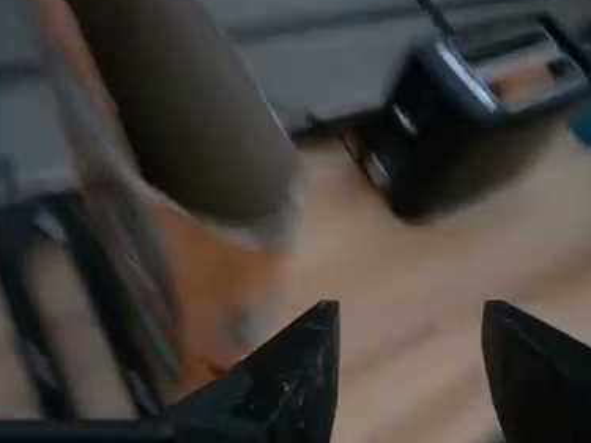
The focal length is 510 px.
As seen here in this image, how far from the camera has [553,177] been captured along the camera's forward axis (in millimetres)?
634

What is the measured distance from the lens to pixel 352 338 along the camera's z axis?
47.7 cm

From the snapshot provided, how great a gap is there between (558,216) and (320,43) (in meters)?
1.52

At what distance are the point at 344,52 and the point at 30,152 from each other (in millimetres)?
1101

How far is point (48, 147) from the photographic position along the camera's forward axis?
1.50 meters

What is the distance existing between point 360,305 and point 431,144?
0.17 metres

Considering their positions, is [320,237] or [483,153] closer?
[483,153]

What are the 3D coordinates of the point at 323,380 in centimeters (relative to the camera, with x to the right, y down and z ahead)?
(0.5, 2.7, 8.5)

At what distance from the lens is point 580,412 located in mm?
61

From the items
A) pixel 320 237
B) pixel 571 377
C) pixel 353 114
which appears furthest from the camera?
pixel 353 114

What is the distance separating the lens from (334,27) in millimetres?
2011

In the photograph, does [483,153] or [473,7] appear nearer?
[483,153]

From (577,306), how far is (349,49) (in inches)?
63.73

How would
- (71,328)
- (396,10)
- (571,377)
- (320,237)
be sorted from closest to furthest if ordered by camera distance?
(571,377), (71,328), (320,237), (396,10)

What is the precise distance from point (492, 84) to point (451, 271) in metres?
0.20

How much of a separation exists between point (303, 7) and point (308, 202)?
5.543ft

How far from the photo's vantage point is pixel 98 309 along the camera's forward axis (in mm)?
443

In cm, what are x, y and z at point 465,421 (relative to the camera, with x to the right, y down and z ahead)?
(15.9, 18.7, 45.2)

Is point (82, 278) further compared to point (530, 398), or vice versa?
point (82, 278)

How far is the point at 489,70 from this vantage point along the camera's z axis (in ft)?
1.57

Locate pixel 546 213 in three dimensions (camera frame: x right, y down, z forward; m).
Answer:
(0.312, -0.010, 0.599)

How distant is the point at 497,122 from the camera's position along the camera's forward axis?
0.43 m

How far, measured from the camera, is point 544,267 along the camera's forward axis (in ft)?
1.83
